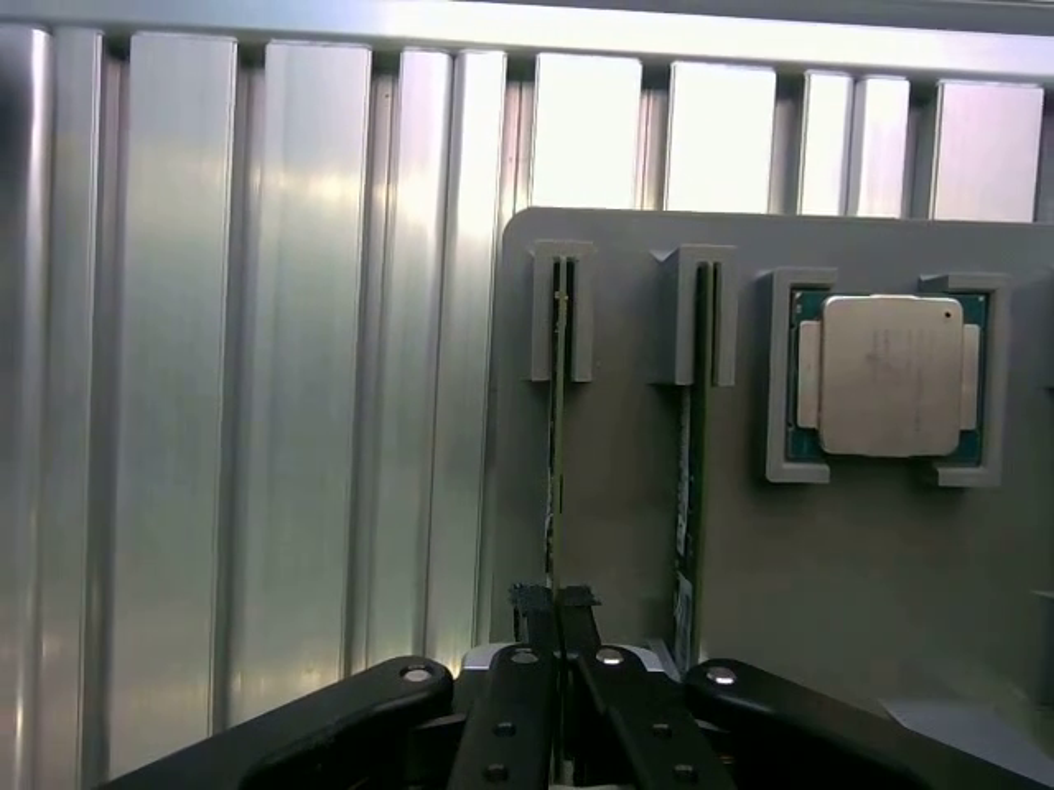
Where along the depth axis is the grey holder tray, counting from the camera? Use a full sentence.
In camera coordinates, the grey holder tray has a depth of 18.7 centimetres.

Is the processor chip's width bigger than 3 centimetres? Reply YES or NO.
YES.

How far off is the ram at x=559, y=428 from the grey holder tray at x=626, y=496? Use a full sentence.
The ram lies at a distance from the grey holder tray of about 3.7 centimetres.

